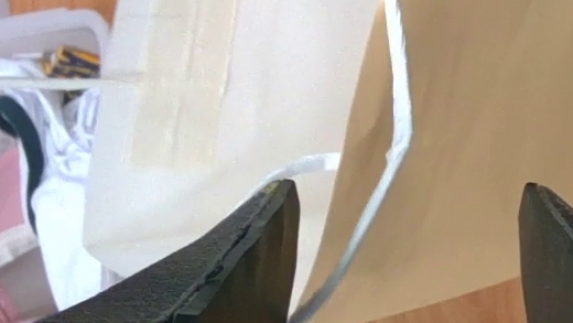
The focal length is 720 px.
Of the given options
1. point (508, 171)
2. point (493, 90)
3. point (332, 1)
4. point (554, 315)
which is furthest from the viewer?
point (332, 1)

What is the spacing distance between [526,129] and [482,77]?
5.0 centimetres

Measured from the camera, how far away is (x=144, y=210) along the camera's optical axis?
0.302 m

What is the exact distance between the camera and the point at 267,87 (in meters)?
0.313

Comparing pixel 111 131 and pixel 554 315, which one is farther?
pixel 111 131

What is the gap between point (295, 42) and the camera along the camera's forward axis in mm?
308

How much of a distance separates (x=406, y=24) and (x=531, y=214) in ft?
0.296

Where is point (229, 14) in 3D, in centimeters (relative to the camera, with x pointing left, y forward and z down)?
(2.3, 30.5, -6.2)

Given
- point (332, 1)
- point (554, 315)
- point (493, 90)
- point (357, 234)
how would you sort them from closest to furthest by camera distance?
point (554, 315) → point (357, 234) → point (493, 90) → point (332, 1)

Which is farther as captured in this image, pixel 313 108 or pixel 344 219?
pixel 313 108

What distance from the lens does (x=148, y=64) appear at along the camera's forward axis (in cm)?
28.7

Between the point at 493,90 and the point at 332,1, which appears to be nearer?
the point at 493,90

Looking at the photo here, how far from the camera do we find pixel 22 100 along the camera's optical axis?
2.308 ft

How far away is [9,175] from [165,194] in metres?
0.473

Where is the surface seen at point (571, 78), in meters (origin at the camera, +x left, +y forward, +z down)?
(-0.126, 0.300, -0.036)

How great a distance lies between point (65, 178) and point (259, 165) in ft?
1.266

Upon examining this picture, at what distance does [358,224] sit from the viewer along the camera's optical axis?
0.669 feet

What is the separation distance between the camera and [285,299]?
13.6cm

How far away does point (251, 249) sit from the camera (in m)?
0.109

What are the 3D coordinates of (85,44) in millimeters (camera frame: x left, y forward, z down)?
(174, 669, -105)

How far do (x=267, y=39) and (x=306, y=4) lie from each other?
0.022 meters

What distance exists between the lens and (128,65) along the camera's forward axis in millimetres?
286

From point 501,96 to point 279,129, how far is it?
100 millimetres
